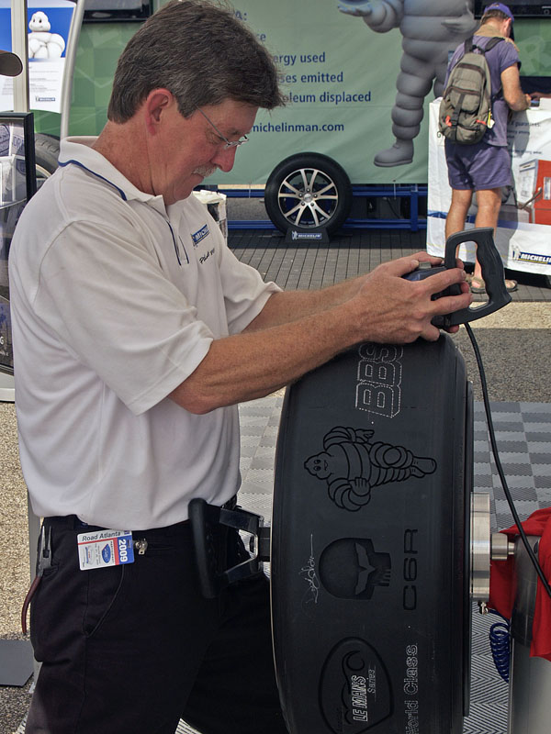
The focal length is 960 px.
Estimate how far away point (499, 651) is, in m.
1.785
